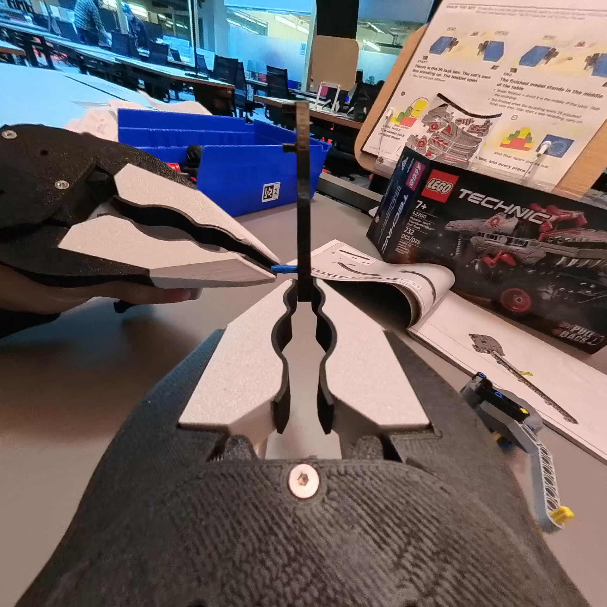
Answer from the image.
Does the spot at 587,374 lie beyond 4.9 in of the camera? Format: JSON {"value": true}
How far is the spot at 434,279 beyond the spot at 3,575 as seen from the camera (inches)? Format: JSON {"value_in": 7.2}
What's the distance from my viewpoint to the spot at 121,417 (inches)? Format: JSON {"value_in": 6.3}
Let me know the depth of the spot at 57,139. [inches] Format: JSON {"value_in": 5.4}
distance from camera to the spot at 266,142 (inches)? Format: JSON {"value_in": 22.3}
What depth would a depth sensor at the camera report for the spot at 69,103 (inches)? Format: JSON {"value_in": 28.6}
